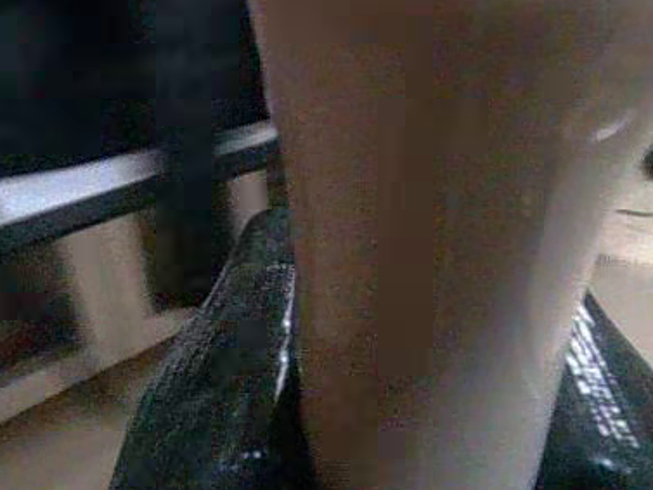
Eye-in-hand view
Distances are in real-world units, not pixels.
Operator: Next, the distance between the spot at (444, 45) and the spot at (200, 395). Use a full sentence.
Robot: The spot at (444, 45) and the spot at (200, 395) are 3.5cm apart.
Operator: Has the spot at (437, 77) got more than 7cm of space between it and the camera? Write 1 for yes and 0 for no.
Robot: 0
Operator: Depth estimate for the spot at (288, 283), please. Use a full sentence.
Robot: In this image, the depth of the spot at (288, 283) is roughly 6.8cm.
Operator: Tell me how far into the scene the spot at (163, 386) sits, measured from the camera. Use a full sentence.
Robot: Looking through the camera, the spot at (163, 386) is about 6.3cm away.
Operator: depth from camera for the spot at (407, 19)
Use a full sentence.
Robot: In this image, the depth of the spot at (407, 19) is roughly 4.6cm.
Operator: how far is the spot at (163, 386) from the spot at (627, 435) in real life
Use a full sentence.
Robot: In the real scene, the spot at (627, 435) and the spot at (163, 386) are separated by 3.9cm, point to point.
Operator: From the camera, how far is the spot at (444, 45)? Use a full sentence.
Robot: The z-distance from the camera to the spot at (444, 45) is 4.7cm.
